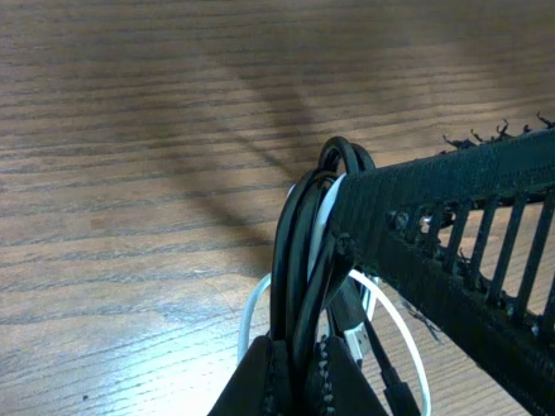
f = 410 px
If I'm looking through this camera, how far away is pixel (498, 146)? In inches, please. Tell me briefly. Maybe 2.9 in.
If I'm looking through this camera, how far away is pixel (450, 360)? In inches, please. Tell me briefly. Maybe 9.8 in.
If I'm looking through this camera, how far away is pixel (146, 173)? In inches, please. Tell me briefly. Maybe 8.0 in.
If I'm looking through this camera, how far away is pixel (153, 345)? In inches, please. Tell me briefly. Maybe 8.0 in.
